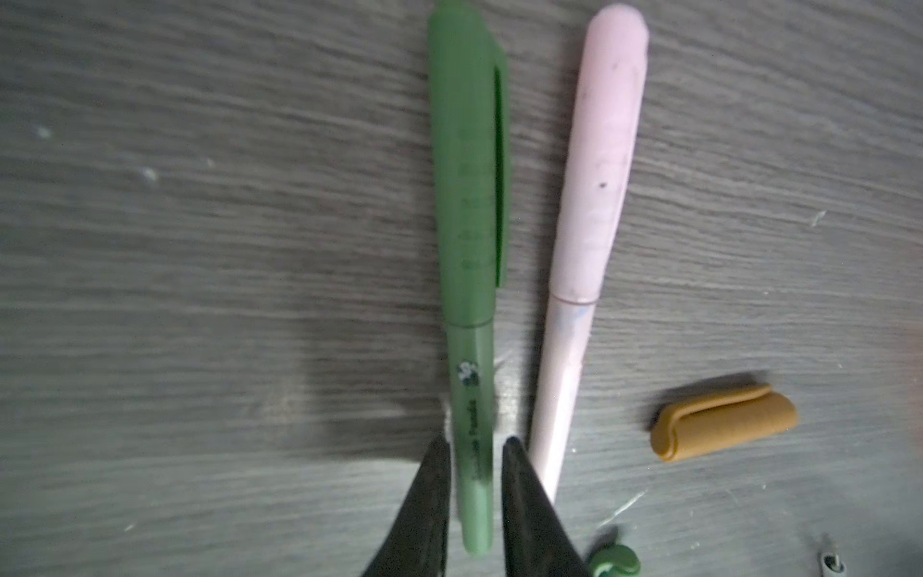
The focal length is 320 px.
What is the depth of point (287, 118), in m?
0.06
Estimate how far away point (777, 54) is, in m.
0.09
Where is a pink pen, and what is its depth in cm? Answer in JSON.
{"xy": [613, 67], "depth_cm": 6.5}
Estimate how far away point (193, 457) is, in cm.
7.9
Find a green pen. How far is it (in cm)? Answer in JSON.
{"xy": [463, 263], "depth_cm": 6.9}
